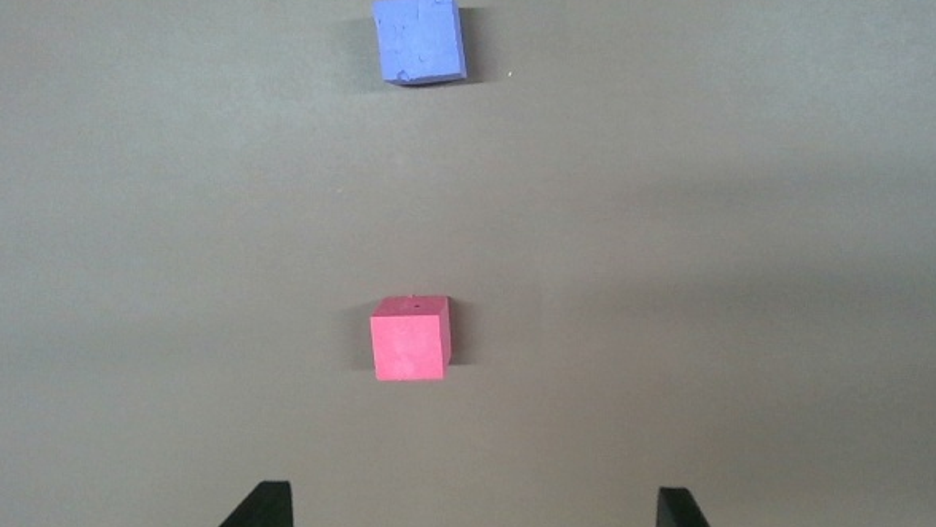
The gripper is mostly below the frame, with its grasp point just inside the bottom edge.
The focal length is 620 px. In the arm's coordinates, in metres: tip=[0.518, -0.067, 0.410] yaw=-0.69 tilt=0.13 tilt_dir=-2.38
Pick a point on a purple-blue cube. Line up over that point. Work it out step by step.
Purple-blue cube: at (419, 40)
Going straight down, the gripper lands at: (509, 258)
Gap right in the image ≈ -0.063 m
Gap up in the image ≈ 0.181 m
Image right, in the arm's axes = (cos(yaw), sin(yaw)) = (cos(-0.69), sin(-0.69)) = (0.771, -0.637)
Image up, in the arm's axes = (-sin(yaw), cos(yaw)) = (0.637, 0.771)
Move = gap right * image right + gap up * image up = -0.063 * (0.771, -0.637) + 0.181 * (0.637, 0.771) = (0.067, 0.180) m
Target = tip + move = (0.518, -0.067) + (0.067, 0.180) = (0.585, 0.113) m
Distance to move = sqrt(0.067^2 + 0.180^2) = 0.192 m
Lined up to begin with (within 0.02 m)? 0.192 >= 0.02, so no
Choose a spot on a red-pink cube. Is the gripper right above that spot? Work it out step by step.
Red-pink cube: at (411, 338)
Going straight down, the gripper lands at: (509, 258)
Gap right in the image ≈ -0.085 m
Gap up in the image ≈ -0.059 m
Image right, in the arm's axes = (cos(yaw), sin(yaw)) = (cos(-0.69), sin(-0.69)) = (0.771, -0.637)
Image up, in the arm's axes = (-sin(yaw), cos(yaw)) = (0.637, 0.771)
Move = gap right * image right + gap up * image up = -0.085 * (0.771, -0.637) + (-0.059) * (0.637, 0.771) = (-0.103, 0.009) m
Target = tip + move = (0.518, -0.067) + (-0.103, 0.009) = (0.415, -0.058) m
Distance to move = sqrt((-0.103)^2 + 0.009^2) = 0.103 m
Lined up (within 0.02 m)? 0.103 >= 0.02, so no
